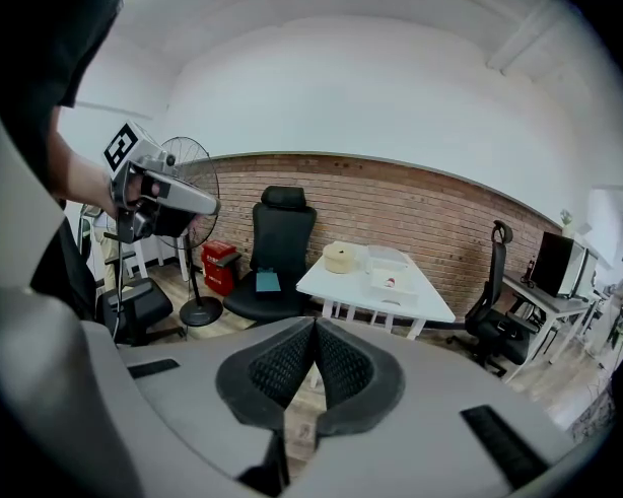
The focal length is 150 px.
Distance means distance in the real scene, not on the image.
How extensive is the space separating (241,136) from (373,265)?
1522 millimetres

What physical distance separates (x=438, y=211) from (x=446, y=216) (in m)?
0.09

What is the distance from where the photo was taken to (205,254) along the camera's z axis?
5.017 ft

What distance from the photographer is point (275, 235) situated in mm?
1215

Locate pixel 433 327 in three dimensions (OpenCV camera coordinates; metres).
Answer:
(1.306, 0.850, 1.285)

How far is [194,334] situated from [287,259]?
1037 mm

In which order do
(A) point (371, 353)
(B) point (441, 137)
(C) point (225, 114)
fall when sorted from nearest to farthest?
(A) point (371, 353)
(B) point (441, 137)
(C) point (225, 114)

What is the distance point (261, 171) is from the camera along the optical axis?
1325 millimetres

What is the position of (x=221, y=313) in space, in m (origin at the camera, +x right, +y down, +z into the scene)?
(-0.864, 0.628, 1.302)

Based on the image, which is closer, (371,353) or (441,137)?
(371,353)

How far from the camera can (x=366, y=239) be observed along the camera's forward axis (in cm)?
124.9

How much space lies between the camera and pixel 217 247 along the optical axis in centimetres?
145.7

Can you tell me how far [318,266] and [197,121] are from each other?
2095 millimetres

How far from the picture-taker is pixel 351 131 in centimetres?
93.8

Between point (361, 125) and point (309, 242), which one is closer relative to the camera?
point (361, 125)

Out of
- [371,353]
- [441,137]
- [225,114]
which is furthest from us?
[225,114]

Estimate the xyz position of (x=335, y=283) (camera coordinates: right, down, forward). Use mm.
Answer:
(98, 143, 623)

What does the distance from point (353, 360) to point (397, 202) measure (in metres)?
1.30

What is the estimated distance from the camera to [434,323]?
4.179 feet

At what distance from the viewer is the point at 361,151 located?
96.4 cm

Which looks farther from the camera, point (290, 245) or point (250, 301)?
point (290, 245)

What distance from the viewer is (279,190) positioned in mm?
1153

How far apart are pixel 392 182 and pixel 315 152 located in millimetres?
653
